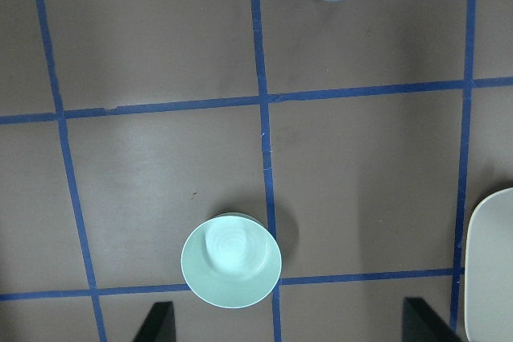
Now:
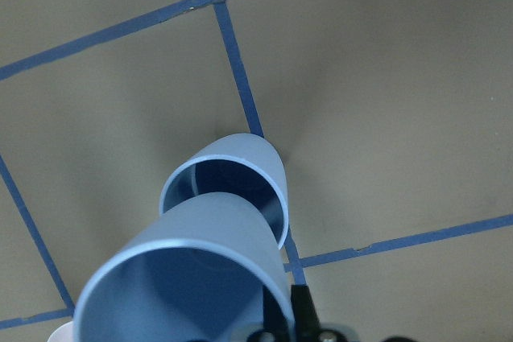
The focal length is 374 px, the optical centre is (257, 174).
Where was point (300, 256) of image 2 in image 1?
[64, 108]
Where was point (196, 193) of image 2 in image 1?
out of view
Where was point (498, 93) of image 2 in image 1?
[204, 5]
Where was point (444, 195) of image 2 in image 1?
[168, 76]
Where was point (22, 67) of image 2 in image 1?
out of view
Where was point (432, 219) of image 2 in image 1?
[160, 93]
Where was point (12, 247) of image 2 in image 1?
out of view
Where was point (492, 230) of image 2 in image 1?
[200, 109]
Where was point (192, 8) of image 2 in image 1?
out of view
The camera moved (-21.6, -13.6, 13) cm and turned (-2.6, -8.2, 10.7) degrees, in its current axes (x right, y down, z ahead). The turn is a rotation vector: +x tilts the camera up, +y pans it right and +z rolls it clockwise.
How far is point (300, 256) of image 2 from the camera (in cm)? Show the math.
In image 1: (64, 108)
Lens distortion: small
Without the rotation = (64, 108) rotated by (2.6, 8.2, -10.7) degrees = (117, 125)
Shift in x = 117 − 300 = -183 px
Pixels from centre = 117 − 257 = -140 px
Depth = (focal length × move right − pixels from centre × move ahead) ÷ shift = (374 × (-21.6) − (-140) × 13) ÷ (-183) = (-8078.4 − (-1820)) ÷ (-183) = -6258.4 ÷ (-183) = 34.2 cm
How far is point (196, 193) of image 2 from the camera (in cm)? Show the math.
In image 1: out of view, so can't triangulate
Depth ≈ 27.4 cm
